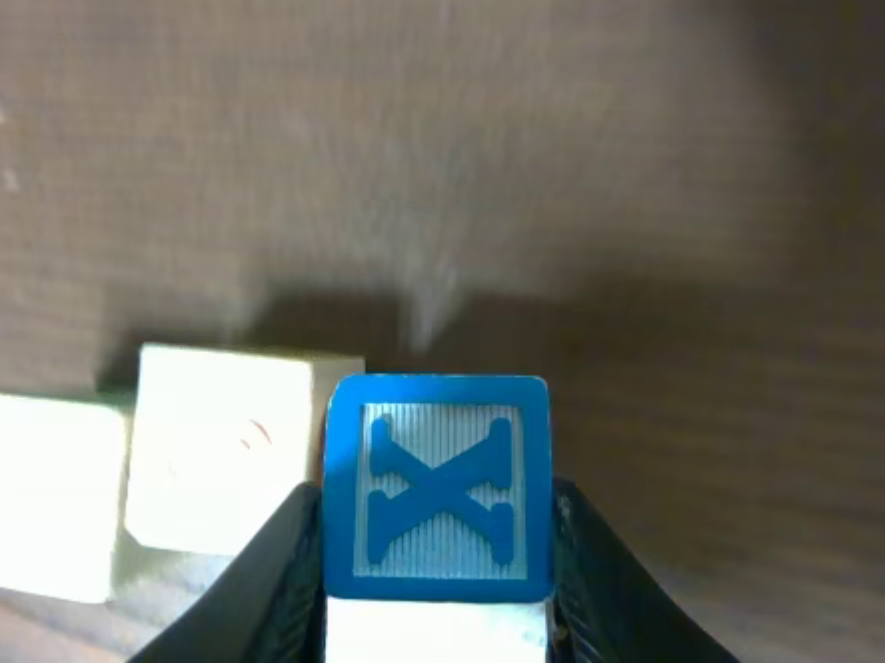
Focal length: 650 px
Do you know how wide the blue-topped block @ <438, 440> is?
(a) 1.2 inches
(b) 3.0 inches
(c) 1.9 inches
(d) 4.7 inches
a
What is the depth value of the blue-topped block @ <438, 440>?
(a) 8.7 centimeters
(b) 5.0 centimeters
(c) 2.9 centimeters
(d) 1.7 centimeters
a
